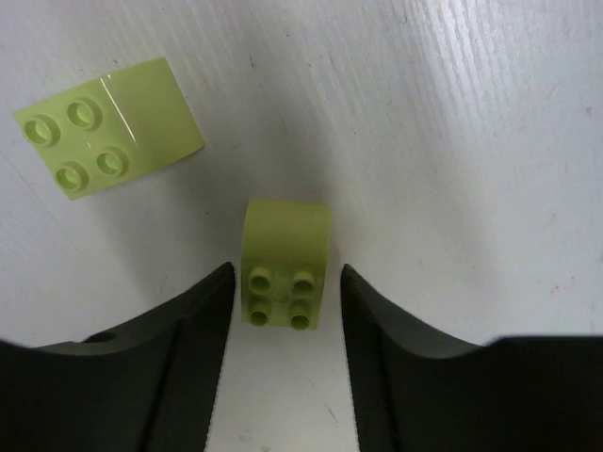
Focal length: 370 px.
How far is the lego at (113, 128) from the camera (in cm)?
12.2
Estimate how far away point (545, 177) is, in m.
0.14
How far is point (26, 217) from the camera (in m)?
0.15
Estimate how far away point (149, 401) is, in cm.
6.7
